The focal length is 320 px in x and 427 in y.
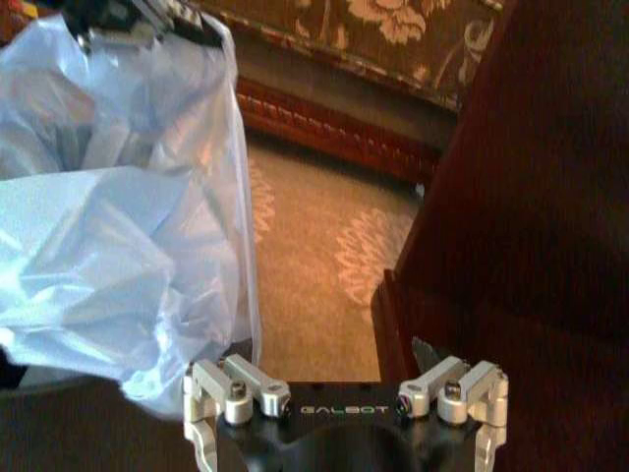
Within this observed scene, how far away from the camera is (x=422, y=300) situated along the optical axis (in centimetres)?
60.3

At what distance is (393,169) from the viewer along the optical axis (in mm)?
900

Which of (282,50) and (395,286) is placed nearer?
(395,286)

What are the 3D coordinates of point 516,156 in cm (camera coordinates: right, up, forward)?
(30.8, 10.0, 49.4)

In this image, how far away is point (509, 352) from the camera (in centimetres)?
59.6

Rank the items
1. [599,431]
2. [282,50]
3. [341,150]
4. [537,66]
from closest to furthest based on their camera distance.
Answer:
[537,66] → [599,431] → [282,50] → [341,150]

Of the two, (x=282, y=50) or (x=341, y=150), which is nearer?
(x=282, y=50)

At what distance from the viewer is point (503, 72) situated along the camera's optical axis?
436mm

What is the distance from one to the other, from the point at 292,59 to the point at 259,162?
0.226 meters

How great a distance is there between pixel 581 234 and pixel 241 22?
28.05 inches

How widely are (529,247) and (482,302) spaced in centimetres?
11.7

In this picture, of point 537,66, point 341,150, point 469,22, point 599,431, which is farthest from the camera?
point 341,150

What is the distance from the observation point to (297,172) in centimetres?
91.0

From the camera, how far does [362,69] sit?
694 millimetres

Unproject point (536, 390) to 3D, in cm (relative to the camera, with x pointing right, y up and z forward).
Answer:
(38.5, -19.6, 56.1)

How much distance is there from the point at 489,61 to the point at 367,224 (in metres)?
0.460

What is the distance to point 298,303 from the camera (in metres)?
0.614

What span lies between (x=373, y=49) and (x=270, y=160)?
0.367 m

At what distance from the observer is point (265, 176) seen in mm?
852

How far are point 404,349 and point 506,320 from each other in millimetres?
277

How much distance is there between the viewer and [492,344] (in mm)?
594

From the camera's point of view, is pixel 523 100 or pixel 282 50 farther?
pixel 282 50

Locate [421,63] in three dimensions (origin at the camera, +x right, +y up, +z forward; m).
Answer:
(0.224, 0.290, 0.689)
